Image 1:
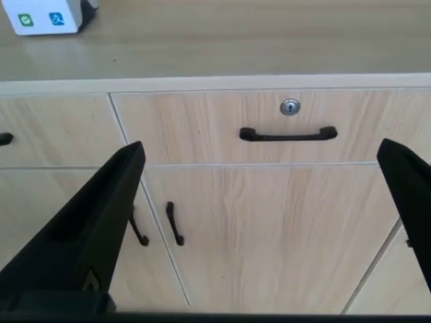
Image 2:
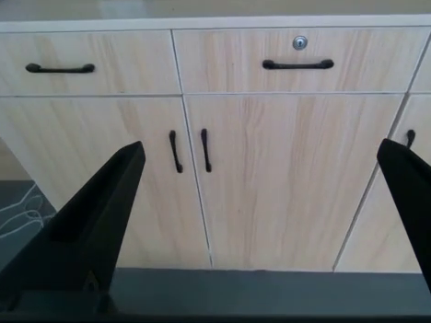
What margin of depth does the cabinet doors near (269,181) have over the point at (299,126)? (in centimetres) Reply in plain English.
Taking the point at (299,126) as the reference, the cabinet doors near (269,181) are farther away by 13.0 centimeters.

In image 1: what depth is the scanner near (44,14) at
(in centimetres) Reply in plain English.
The scanner near (44,14) appears at a camera distance of 43.9 centimeters.

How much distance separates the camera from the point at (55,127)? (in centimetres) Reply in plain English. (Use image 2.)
The camera is separated from the point at (55,127) by 69.8 centimeters.

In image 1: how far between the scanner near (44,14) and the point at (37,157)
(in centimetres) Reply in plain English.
The straight-line distance between the scanner near (44,14) and the point at (37,157) is 20.3 centimeters.

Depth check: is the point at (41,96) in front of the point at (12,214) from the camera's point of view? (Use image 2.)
yes

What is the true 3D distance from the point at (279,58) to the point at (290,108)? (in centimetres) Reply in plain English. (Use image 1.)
As the crow flies, the point at (279,58) to the point at (290,108) is 6.7 centimeters.

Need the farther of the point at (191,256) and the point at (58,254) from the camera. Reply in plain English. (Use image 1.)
Of the point at (191,256) and the point at (58,254), the more distant from the viewpoint is the point at (191,256).

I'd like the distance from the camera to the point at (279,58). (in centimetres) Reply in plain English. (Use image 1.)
The point at (279,58) has a depth from the camera of 37.6 centimeters.

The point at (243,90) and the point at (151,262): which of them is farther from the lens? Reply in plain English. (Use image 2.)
Between the point at (243,90) and the point at (151,262), the one lying at greater depth is the point at (151,262).

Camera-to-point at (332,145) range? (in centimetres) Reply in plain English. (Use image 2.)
The point at (332,145) has a depth from the camera of 67.7 centimeters.

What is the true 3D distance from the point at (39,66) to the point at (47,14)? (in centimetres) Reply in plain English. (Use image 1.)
The distance of the point at (39,66) from the point at (47,14) is about 9.9 centimeters.

